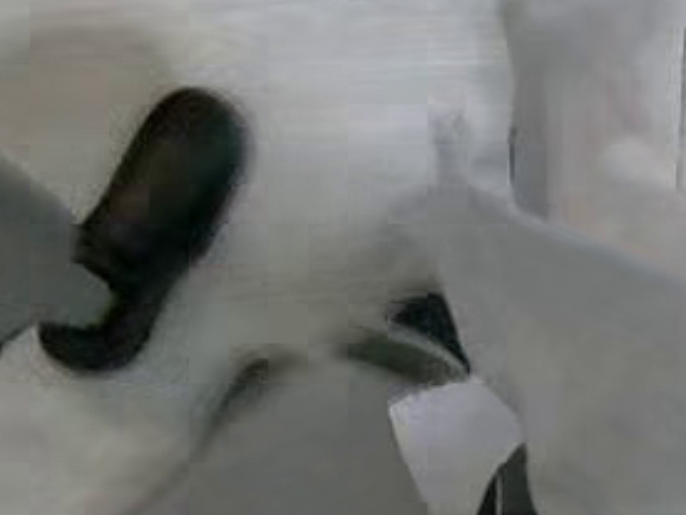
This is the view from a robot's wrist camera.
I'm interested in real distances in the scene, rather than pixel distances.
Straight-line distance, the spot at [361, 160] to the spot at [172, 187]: 0.12 metres.
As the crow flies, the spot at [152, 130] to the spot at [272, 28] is 0.10 metres.
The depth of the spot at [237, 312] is 0.67 metres.
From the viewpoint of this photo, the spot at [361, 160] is 0.64 metres away.
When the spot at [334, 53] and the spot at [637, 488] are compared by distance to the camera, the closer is the spot at [637, 488].
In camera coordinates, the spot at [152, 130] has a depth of 0.65 metres.
